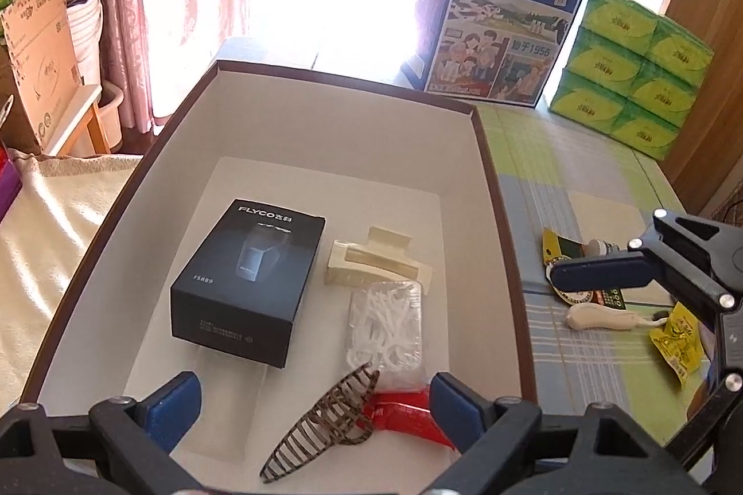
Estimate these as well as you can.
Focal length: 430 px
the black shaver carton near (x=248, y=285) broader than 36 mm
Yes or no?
yes
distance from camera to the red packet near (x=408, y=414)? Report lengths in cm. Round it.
27 cm
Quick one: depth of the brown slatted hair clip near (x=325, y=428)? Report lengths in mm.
253 mm
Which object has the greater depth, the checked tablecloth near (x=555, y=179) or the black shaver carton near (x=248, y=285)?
the checked tablecloth
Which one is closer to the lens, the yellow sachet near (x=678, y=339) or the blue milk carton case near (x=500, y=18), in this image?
the yellow sachet
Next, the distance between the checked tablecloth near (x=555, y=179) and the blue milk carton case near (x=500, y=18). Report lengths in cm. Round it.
23 cm
